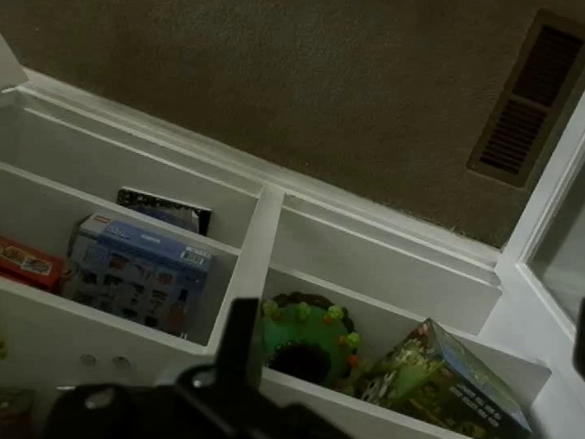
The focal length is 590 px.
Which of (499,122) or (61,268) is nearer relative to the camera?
(61,268)

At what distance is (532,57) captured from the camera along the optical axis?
44.97 inches

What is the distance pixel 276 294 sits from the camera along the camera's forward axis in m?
0.94

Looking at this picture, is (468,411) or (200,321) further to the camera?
(200,321)

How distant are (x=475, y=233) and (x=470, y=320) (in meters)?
0.19

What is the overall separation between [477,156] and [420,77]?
0.20 metres

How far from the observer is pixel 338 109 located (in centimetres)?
122.2

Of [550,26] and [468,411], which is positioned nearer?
[468,411]

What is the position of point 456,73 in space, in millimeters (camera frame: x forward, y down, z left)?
(1168, -287, -324)

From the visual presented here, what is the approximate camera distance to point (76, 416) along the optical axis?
0.10 meters

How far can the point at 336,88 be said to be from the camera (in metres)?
1.21

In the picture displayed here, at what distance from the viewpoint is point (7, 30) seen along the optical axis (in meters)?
1.24

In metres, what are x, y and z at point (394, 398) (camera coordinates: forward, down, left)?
(0.843, 0.259, -0.148)

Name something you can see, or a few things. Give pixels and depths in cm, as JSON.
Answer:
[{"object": "green box", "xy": [451, 391], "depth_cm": 82.2}, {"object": "green round toy", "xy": [309, 329], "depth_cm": 88.0}]

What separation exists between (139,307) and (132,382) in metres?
0.23

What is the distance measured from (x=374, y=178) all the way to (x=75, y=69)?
66.3cm

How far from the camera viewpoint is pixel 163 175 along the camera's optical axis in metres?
1.20

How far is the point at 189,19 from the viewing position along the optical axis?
119.3 cm
